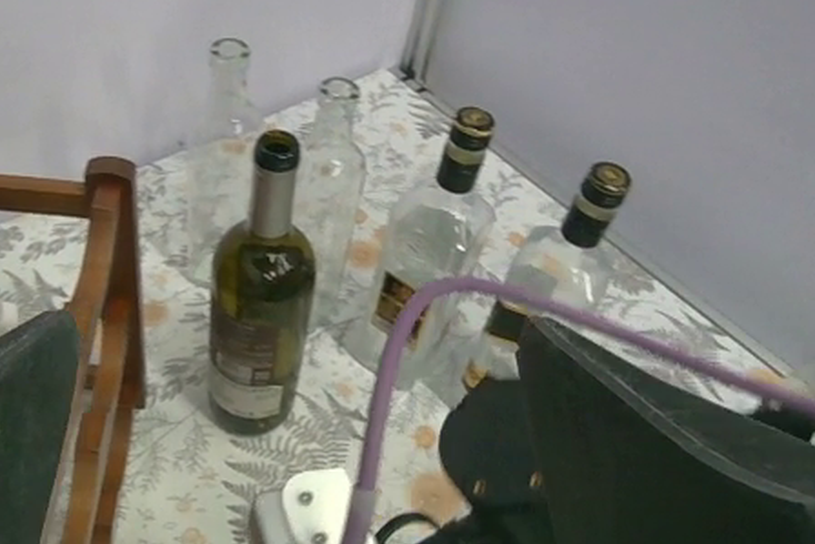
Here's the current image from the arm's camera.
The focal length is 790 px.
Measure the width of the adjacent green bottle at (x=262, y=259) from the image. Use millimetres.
Maybe 68 mm.

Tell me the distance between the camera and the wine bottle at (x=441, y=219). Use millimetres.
Roughly 564 mm.

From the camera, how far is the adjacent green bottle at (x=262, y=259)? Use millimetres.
Maybe 517 mm.

